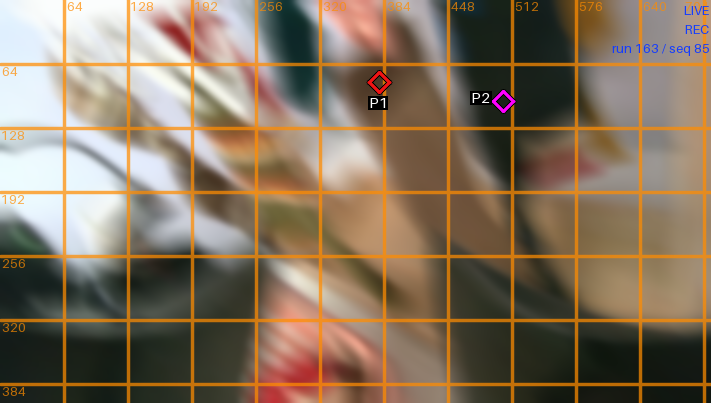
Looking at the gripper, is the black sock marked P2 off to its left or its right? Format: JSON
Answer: {"value": "right"}
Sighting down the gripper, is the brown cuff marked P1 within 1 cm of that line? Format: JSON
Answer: {"value": false}
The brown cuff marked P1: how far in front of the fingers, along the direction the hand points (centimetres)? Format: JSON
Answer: {"value_cm": 8.2}
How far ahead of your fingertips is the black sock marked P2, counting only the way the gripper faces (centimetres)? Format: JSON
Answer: {"value_cm": 13.9}
